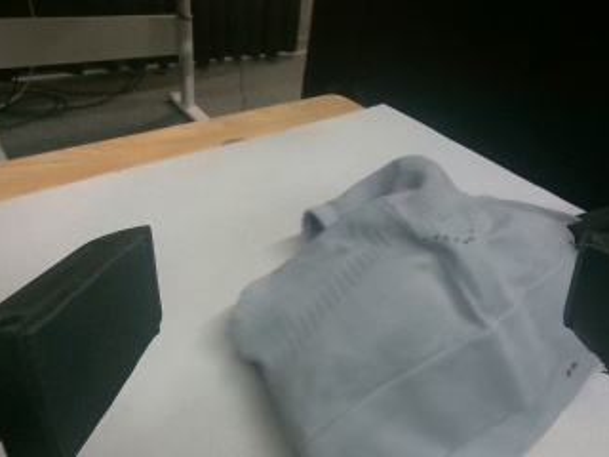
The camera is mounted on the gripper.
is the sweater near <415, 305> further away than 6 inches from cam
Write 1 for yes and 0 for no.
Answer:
1
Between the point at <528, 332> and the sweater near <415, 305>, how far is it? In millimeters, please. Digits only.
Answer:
75
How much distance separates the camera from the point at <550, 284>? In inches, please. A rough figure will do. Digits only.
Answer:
11
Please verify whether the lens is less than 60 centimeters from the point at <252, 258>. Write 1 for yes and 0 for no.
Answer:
1
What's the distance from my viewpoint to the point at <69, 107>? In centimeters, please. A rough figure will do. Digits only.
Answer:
175
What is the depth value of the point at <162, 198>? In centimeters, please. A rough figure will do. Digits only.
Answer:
38
